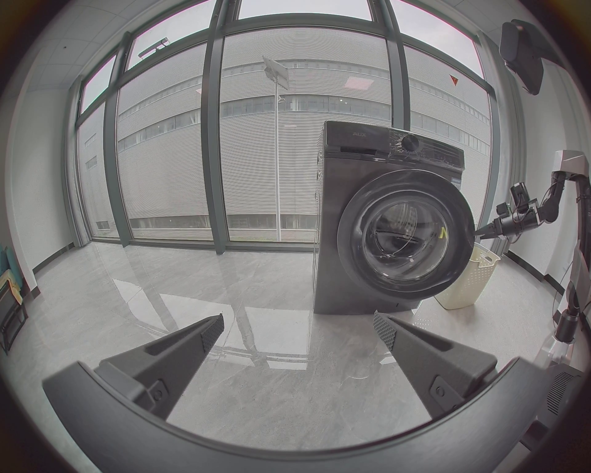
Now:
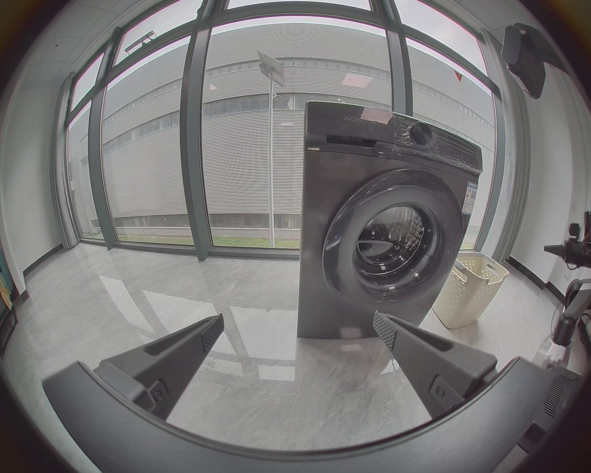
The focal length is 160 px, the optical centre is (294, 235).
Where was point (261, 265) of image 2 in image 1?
[275, 257]
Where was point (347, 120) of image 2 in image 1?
[355, 135]
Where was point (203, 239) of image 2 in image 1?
[221, 233]
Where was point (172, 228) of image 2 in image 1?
[190, 225]
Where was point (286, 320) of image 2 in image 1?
[302, 301]
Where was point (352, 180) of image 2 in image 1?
[359, 179]
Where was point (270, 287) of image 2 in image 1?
[286, 275]
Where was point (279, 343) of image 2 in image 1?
[298, 319]
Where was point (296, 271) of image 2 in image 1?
[310, 261]
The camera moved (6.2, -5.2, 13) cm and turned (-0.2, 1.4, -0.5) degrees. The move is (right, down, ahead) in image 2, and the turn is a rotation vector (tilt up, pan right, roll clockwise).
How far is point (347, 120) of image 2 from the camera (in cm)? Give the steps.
In image 1: (355, 135)
Lens distortion: too large to triangulate
Estimated depth ≈ 30.1 cm
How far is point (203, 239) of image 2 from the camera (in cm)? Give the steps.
In image 1: (221, 233)
Lens distortion: too large to triangulate
Estimated depth ≈ 116.7 cm
